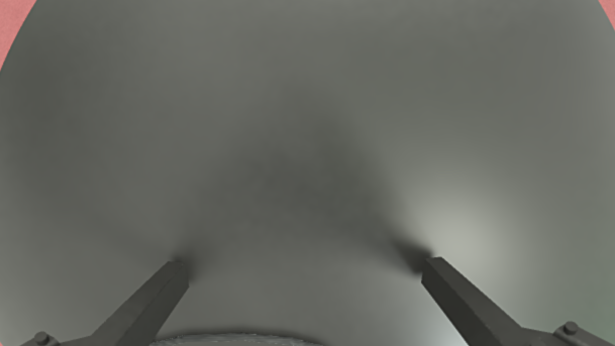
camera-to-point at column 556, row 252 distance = 104 mm.
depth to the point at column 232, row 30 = 88 mm.
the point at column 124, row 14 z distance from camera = 85 mm.
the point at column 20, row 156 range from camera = 89 mm.
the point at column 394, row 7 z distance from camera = 89 mm.
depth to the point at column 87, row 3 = 83 mm.
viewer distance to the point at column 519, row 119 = 95 mm.
